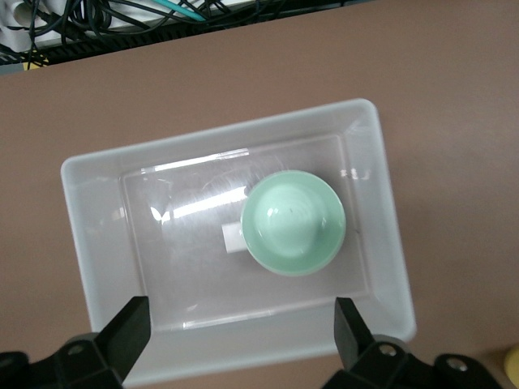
Question: 6 cm wide hole, the bowl seen at (293,214) pass or not
Answer: No.

Question: Tell me how far into the scene the bowl seen at (293,214) sits, measured from the camera. Answer in centimetres. Use a full sentence.
Answer: Relative to the camera, the bowl seen at (293,214) sits at a depth of 40.4 cm.

